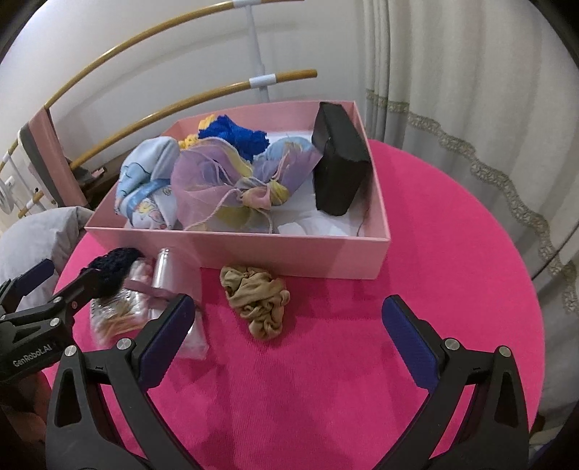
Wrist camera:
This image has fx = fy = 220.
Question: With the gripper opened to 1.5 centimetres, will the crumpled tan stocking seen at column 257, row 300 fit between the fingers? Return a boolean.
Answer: False

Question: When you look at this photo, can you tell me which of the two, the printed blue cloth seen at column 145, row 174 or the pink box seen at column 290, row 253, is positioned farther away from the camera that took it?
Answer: printed blue cloth

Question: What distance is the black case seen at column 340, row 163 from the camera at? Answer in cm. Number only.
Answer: 16.8

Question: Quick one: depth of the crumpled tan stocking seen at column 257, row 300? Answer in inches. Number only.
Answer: 5.4

